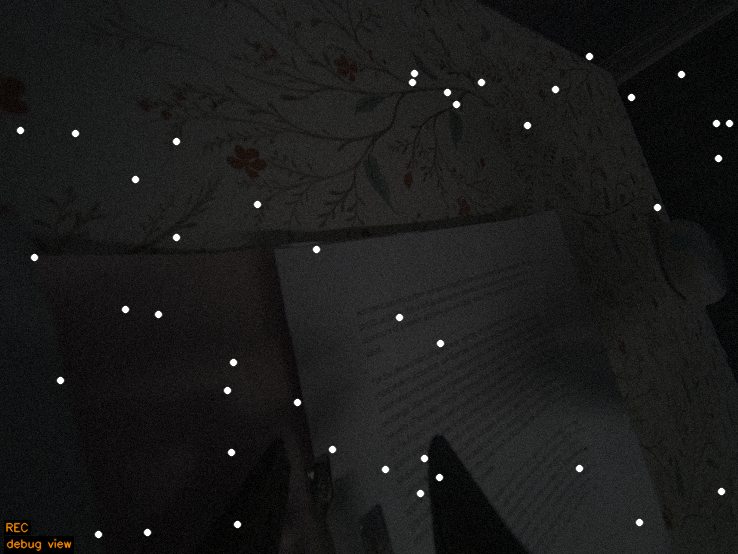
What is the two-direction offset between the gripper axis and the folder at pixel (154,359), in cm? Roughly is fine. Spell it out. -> left six centimetres, up two centimetres
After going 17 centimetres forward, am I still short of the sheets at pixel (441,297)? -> no
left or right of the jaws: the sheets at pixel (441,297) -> right
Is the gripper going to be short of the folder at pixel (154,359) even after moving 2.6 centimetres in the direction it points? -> no
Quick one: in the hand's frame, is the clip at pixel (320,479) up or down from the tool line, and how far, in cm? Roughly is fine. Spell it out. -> down two centimetres
